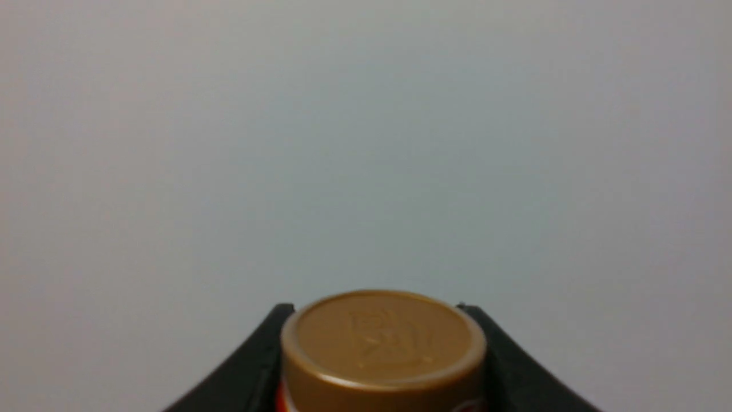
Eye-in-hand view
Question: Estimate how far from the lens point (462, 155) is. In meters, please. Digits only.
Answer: 0.375

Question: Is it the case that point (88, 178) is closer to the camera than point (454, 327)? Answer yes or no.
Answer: no

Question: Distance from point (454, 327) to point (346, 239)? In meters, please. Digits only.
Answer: 0.291

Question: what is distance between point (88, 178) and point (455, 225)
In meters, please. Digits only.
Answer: 0.271

